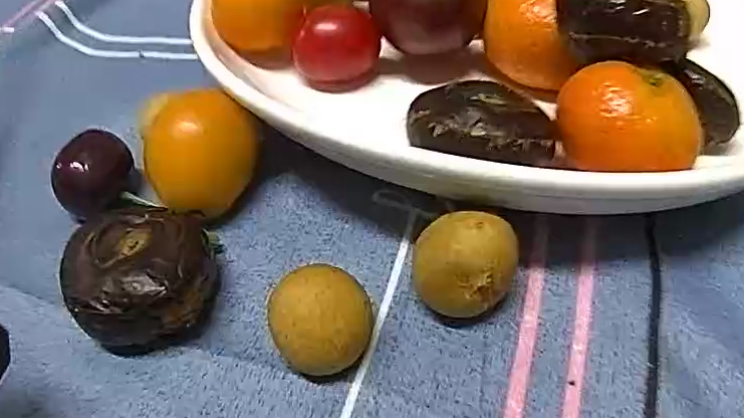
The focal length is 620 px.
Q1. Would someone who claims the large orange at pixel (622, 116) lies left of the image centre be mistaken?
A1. Yes

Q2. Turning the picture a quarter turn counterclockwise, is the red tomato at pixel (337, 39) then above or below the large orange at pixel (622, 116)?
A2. Below

